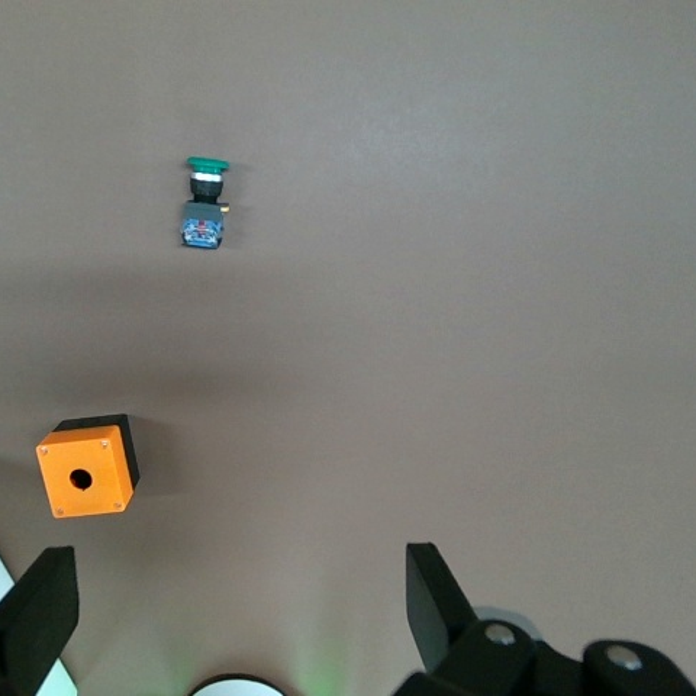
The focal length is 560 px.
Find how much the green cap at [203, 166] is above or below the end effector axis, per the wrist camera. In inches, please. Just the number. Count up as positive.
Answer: 7.2
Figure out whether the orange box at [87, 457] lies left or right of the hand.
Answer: left
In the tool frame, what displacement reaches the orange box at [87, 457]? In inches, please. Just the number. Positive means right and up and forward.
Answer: -6.5, -3.3, 14.0
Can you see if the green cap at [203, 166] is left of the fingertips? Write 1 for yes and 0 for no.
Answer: 1
